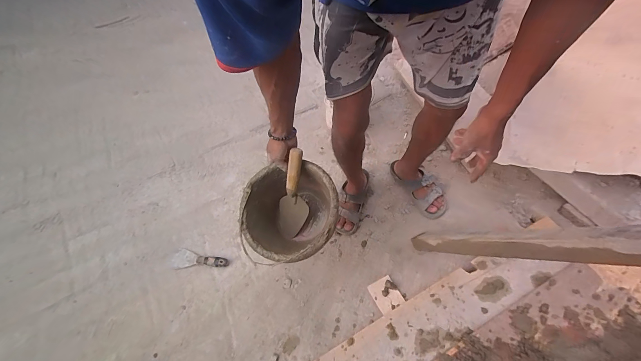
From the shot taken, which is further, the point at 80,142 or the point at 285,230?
the point at 80,142

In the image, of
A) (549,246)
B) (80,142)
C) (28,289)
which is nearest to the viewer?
(549,246)

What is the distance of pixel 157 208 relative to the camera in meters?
1.043

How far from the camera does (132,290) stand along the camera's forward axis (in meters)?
0.903

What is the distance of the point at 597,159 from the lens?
740mm

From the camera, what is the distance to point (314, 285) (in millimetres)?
880

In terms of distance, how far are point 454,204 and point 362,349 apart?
0.556 metres

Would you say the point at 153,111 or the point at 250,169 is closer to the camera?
the point at 250,169

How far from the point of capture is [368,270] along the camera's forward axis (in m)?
0.868

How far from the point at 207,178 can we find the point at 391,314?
2.632 feet

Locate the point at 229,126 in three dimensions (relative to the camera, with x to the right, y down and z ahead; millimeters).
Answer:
(-380, -226, 1178)

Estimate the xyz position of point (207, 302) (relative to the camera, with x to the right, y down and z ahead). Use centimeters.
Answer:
(-35.7, 38.3, 88.7)

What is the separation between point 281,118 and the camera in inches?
24.06

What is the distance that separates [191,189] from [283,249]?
22.63 inches

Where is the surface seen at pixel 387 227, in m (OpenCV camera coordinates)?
(0.231, 0.162, 0.968)

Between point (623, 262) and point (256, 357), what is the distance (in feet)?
2.634

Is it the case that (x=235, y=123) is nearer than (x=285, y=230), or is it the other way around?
(x=285, y=230)

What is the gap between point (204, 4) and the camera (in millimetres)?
315

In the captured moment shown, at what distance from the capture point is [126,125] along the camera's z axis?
118.2cm

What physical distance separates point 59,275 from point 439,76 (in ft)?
4.212

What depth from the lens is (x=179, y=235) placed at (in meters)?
0.990

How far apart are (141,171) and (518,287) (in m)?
1.306

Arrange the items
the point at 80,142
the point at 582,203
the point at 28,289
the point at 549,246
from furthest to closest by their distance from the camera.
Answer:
the point at 80,142 → the point at 28,289 → the point at 582,203 → the point at 549,246
